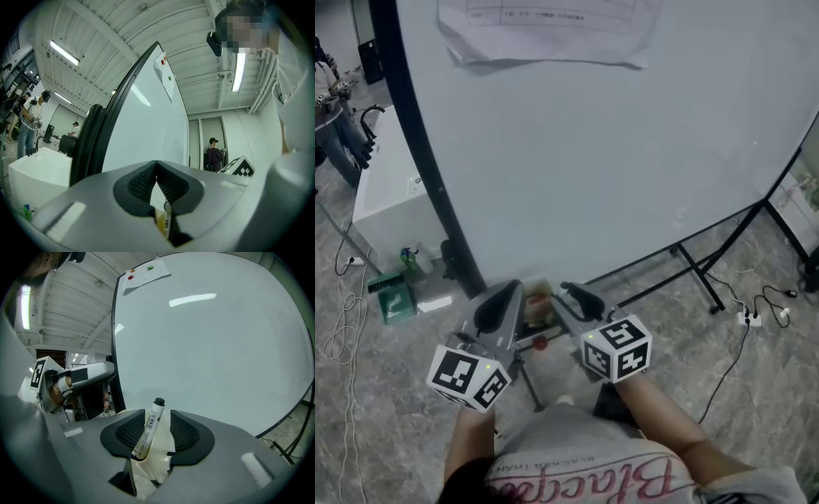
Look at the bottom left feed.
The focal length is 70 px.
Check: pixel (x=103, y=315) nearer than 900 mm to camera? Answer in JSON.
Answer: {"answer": false}
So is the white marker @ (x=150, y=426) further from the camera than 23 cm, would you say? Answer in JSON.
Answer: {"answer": false}
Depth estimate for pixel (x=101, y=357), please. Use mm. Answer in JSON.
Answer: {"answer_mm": 2523}
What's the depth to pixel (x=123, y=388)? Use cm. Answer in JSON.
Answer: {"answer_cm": 18.7}
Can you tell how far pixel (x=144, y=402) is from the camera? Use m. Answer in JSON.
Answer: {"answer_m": 0.166}
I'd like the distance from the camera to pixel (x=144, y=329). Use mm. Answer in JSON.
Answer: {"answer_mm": 155}
